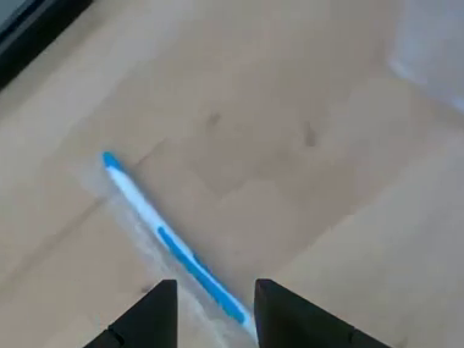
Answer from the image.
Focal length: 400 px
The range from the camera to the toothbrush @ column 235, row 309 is 7.5 inches.
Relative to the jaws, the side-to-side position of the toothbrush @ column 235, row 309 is 0.7 inches right.
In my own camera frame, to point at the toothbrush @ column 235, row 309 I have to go down.
